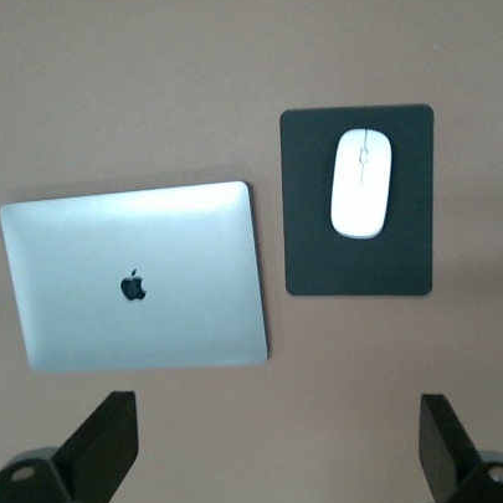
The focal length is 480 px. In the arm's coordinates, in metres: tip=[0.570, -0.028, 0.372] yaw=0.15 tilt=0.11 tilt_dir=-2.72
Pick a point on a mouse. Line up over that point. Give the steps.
Mouse: pixel (362, 181)
Going straight down, the gripper lands at: (335, 251)
Error right in the image ~ 0.031 m
Error up in the image ~ 0.077 m
Image right, in the arm's axes = (cos(yaw), sin(yaw)) = (cos(0.15), sin(0.15)) = (0.989, 0.149)
Image up, in the arm's axes = (-sin(yaw), cos(yaw)) = (-0.149, 0.989)
Move = error right * image right + error up * image up = 0.031 * (0.989, 0.149) + 0.077 * (-0.149, 0.989) = (0.019, 0.081) m
New position = tip + move = (0.570, -0.028) + (0.019, 0.081) = (0.589, 0.053) m
Length of the move = sqrt(0.019**2 + 0.081**2) = 0.083 m
Lined up already (within 0.02 m)? 0.083 >= 0.02, so no
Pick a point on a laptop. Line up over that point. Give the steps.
Laptop: pixel (132, 282)
Going straight down, the gripper lands at: (335, 251)
Error right in the image ~ -0.238 m
Error up in the image ~ -0.035 m
Image right, in the arm's axes = (cos(yaw), sin(yaw)) = (cos(0.15), sin(0.15)) = (0.989, 0.149)
Image up, in the arm's axes = (-sin(yaw), cos(yaw)) = (-0.149, 0.989)
Move = error right * image right + error up * image up = -0.238 * (0.989, 0.149) + (-0.035) * (-0.149, 0.989) = (-0.230, -0.070) m
New position = tip + move = (0.570, -0.028) + (-0.230, -0.070) = (0.340, -0.098) m
Length of the move = sqrt((-0.230)**2 + (-0.070)**2) = 0.240 m
Lined up already (within 0.02 m)? 0.240 >= 0.02, so no
